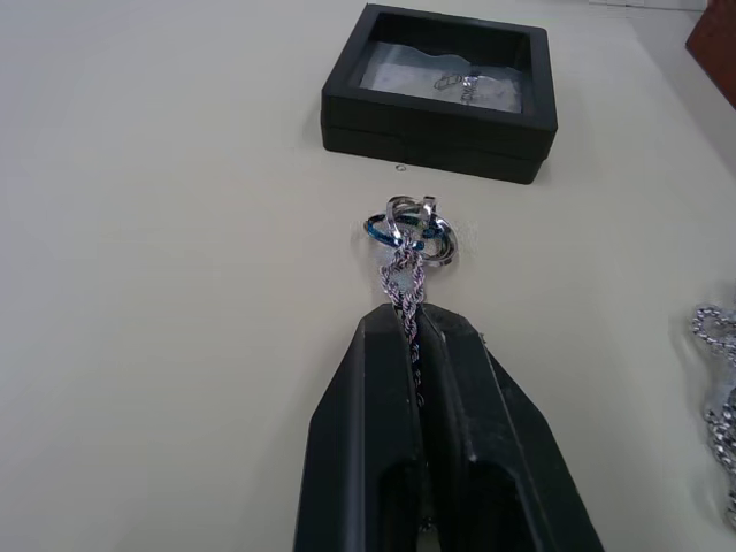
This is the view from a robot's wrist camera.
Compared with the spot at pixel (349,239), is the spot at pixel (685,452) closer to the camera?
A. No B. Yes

B

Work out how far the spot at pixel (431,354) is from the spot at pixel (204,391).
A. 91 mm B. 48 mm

B

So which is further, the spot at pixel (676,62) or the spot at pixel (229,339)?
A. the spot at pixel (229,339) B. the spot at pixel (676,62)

B

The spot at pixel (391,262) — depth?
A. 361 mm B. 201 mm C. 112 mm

C

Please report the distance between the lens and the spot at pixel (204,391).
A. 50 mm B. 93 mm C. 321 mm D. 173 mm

B

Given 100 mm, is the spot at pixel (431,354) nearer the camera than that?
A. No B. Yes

B

